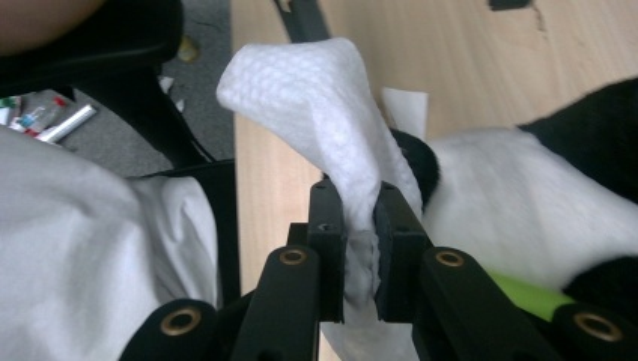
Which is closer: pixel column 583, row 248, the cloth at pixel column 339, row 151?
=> the cloth at pixel column 339, row 151
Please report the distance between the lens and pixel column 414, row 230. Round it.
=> 7 cm
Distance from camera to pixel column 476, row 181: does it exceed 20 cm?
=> no
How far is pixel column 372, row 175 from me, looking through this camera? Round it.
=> 9 cm
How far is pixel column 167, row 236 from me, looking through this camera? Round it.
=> 32 cm
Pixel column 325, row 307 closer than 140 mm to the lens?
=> yes
